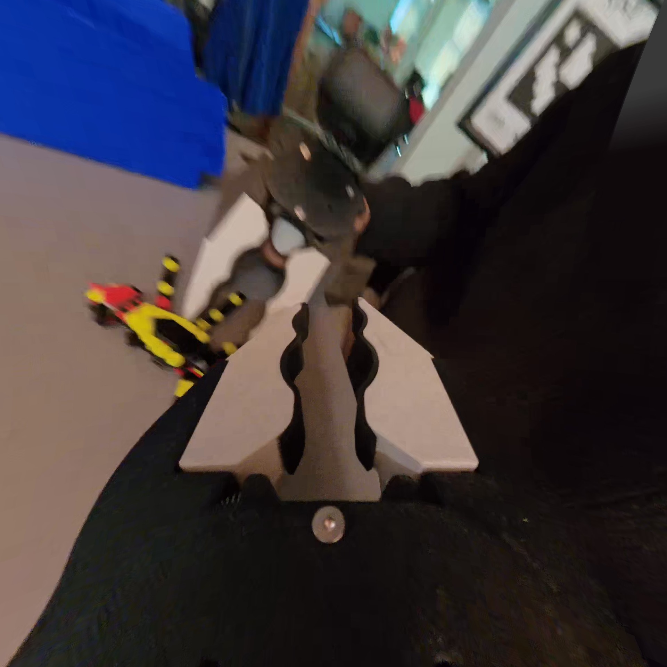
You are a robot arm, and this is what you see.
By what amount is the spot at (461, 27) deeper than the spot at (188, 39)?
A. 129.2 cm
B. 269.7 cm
B.
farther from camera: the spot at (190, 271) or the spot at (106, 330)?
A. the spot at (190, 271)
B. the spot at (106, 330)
A.
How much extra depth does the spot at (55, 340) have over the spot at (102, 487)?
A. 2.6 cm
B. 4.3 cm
A.
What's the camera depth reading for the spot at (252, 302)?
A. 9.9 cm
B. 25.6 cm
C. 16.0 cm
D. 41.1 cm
B.
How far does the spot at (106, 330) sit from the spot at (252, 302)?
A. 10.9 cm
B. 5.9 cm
A.
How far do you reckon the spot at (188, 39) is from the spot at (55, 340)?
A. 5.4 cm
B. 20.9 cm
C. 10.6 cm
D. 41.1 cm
D.
